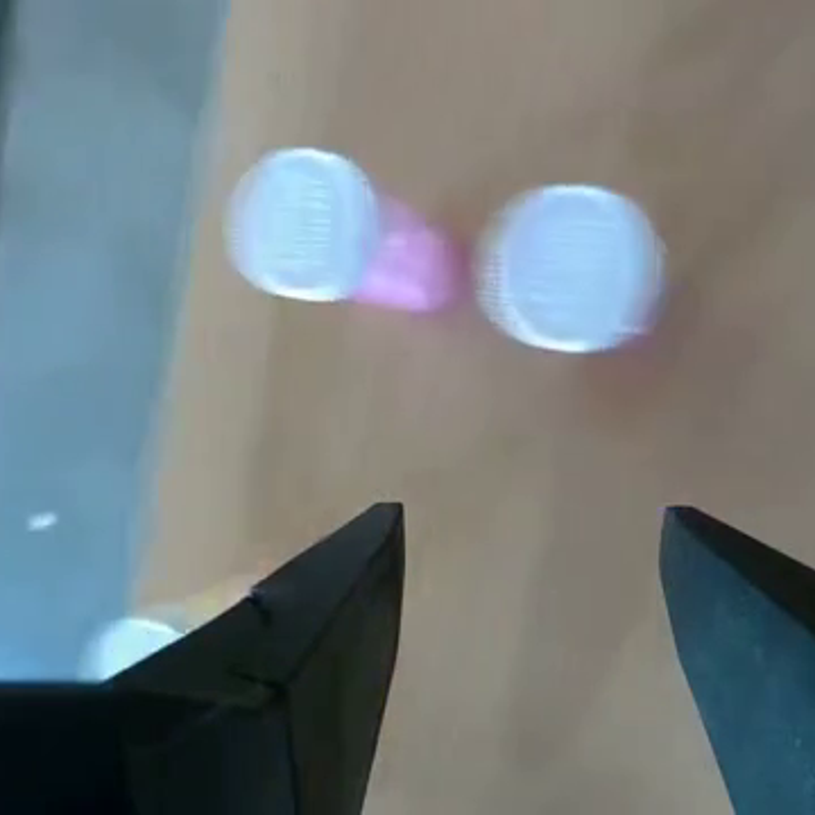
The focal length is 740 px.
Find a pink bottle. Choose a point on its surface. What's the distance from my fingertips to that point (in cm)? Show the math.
Where the fingertips would meet: at (548, 542), depth ≈ 11.0 cm
Pink bottle: at (331, 245), depth ≈ 12.8 cm
Ahead = object depth - fingertip depth = 12.8 - 11.0 = 1.8 cm
Right of the fingertips ≈ -3.6 cm
Down from the fingertips ≈ -4.8 cm
Straight-line distance = √(ahead² + right² + down²) = √(1.8² + (-3.6)² + (-4.8)²) = 6.3 cm
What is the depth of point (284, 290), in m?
0.131
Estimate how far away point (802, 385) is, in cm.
29.2
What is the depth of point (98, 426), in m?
1.422
